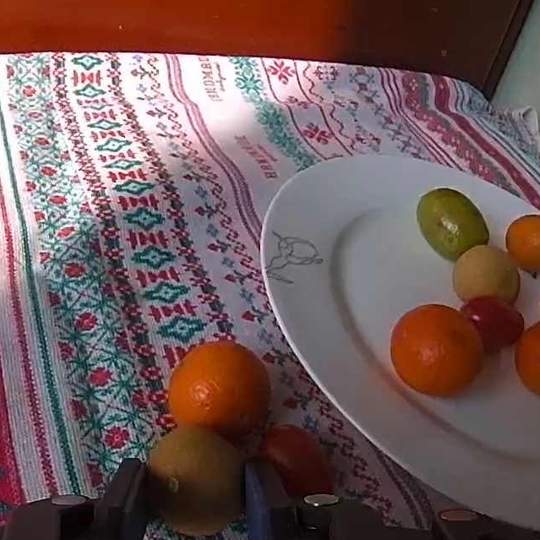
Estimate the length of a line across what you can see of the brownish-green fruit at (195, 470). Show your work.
True size ≈ 2.6 cm
Endpoints: (195, 426), (195, 537)
Size in pixels = 537 - 426 = 111 px
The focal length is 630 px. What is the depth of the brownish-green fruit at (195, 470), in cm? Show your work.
Depth = focal length · true size / size in pixels = 630 · 2.6 / 111 = 14.8 cm
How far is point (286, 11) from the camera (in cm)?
34.3
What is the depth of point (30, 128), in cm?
27.6
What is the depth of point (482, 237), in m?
0.254
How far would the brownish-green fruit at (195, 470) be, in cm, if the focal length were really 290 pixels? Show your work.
Depth = focal length · true size / size in pixels = 290 · 2.6 / 111 = 6.8 cm
